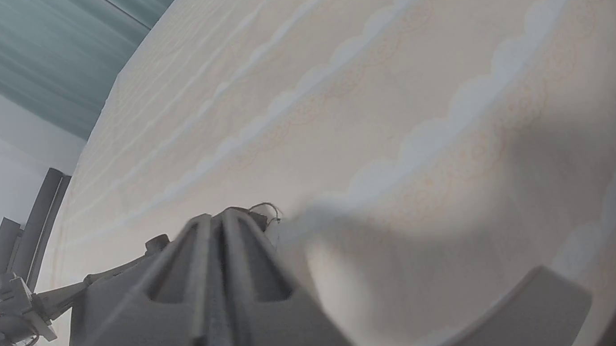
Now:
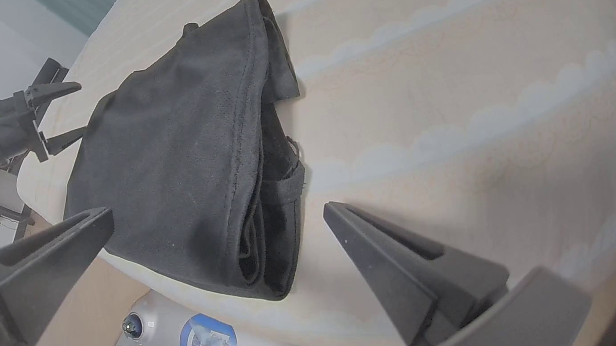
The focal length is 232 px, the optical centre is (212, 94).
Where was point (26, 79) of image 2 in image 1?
[29, 193]
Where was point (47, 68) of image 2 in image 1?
[49, 179]
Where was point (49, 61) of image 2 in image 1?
[51, 170]
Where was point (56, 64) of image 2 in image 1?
[59, 173]
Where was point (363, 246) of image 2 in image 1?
on the gripper
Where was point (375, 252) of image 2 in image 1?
on the gripper
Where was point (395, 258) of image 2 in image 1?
on the gripper
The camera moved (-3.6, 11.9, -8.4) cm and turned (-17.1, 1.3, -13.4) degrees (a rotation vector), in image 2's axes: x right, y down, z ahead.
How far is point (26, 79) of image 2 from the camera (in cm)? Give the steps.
Same point in image 1: (29, 193)
Lens distortion: too large to triangulate
Depth ≈ 195.2 cm
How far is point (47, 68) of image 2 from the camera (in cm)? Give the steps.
Same point in image 1: (49, 179)
Lens distortion: too large to triangulate
Depth ≈ 205.1 cm
